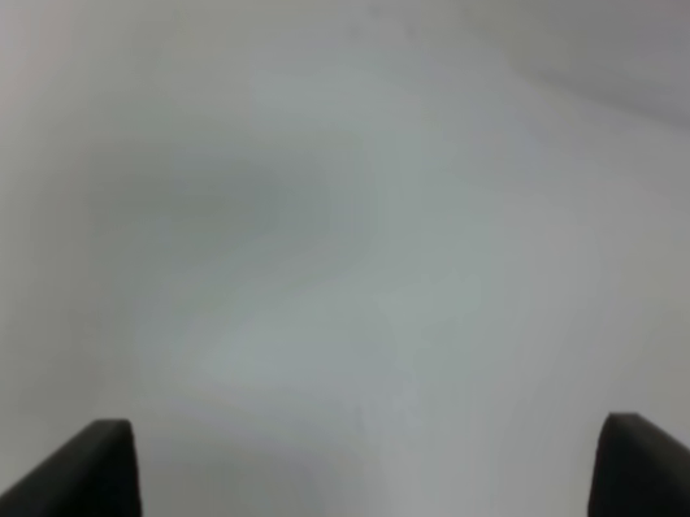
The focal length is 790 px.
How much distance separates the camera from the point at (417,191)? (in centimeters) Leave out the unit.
41.6
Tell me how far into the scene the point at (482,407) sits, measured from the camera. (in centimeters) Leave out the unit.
36.6
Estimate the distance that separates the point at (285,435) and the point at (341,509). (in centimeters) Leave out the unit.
4.1
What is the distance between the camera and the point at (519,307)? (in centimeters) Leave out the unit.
38.9
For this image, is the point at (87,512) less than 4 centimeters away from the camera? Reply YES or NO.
NO
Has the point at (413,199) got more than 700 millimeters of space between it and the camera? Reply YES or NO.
NO
